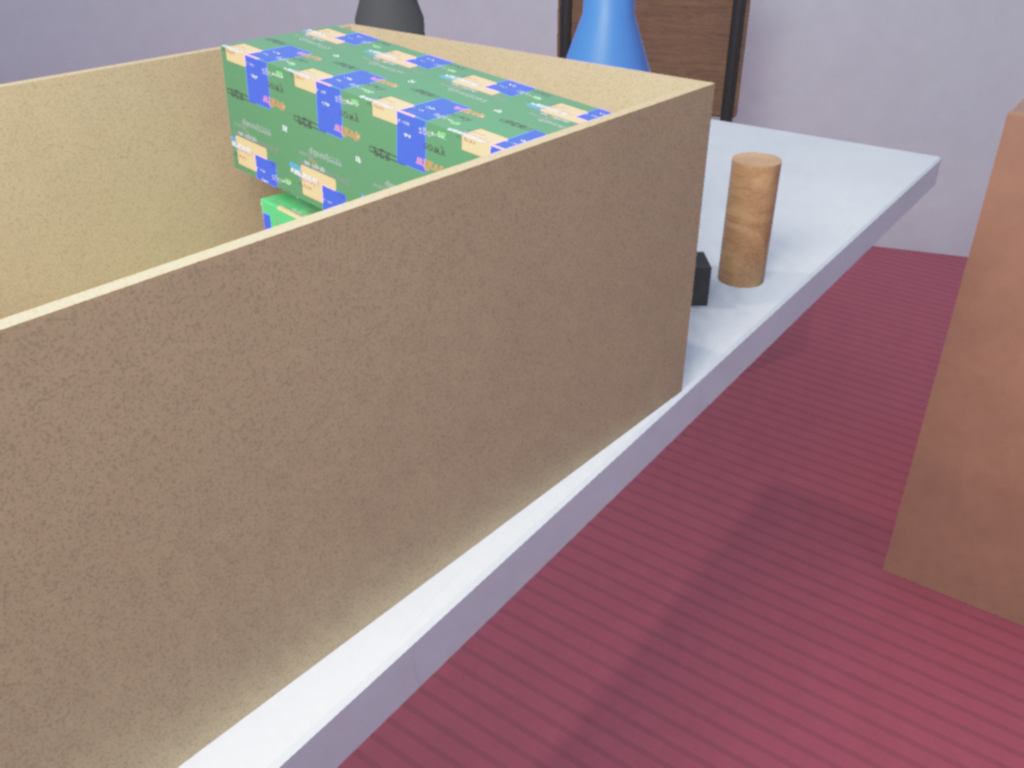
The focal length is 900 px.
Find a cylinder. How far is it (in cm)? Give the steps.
Position in the image: (749, 218)
Endpoints: (738, 287), (758, 152)
Apparent size = sqrt((758 - 738)^2 + (287 - 152)^2) = 136 px
True size: about 9.2 cm
Distance from the camera = focal length * true size / apparent size = 900 * 9.2 / 136 = 60.9 cm
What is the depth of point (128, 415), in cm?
24.5
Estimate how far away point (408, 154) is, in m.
0.41
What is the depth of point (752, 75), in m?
2.61
